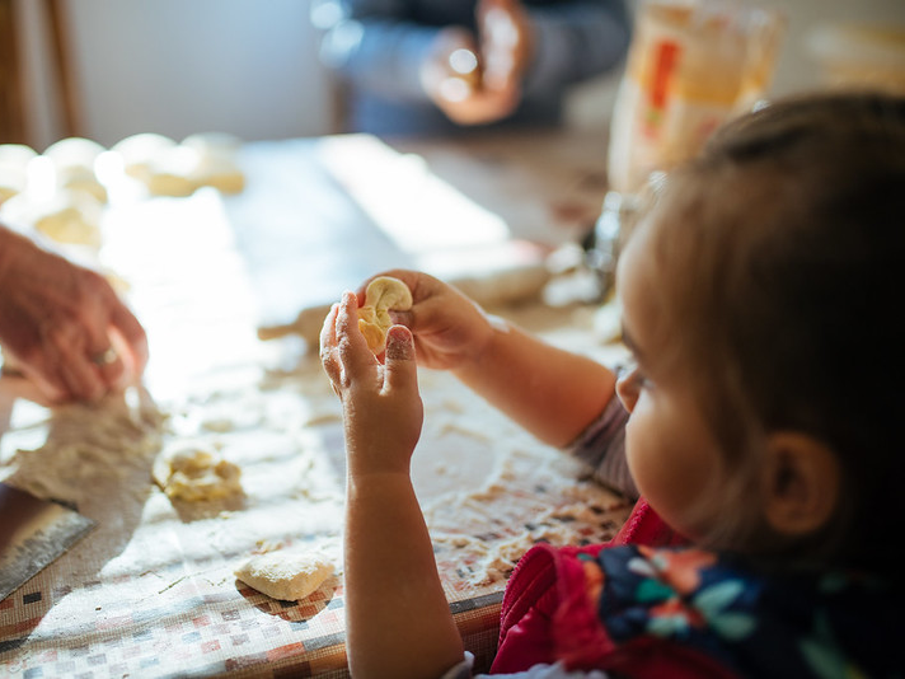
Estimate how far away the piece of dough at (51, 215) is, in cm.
117.2
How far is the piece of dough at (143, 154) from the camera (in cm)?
151.1
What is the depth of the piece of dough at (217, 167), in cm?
147.8
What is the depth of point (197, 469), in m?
0.759
